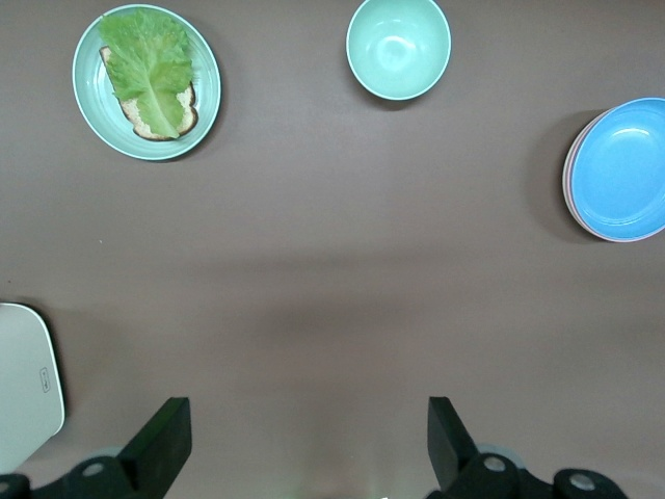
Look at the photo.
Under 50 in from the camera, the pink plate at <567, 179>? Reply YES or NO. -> YES
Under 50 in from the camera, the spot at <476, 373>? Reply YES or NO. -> YES
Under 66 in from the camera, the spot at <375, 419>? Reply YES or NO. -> YES
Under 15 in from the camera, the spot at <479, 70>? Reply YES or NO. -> NO
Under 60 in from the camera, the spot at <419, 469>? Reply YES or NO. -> YES
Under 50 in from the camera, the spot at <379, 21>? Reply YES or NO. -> YES
